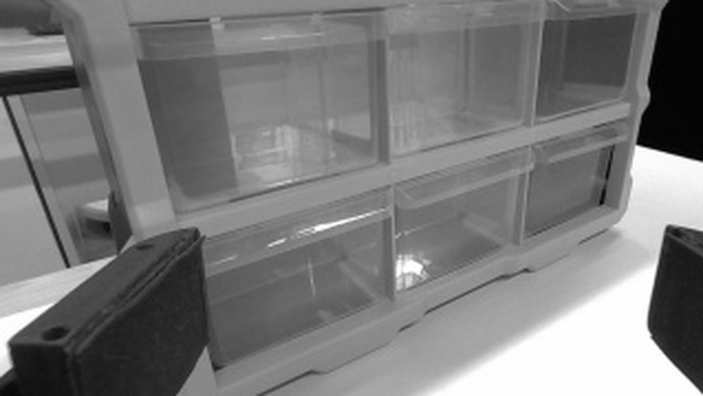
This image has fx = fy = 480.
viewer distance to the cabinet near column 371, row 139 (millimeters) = 269
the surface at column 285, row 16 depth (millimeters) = 216
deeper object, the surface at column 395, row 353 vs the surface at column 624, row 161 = surface at column 624, row 161
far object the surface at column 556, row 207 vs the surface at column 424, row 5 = surface at column 556, row 207
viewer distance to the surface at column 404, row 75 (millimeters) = 267
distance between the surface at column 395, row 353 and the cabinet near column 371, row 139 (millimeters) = 137
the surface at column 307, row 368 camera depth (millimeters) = 277
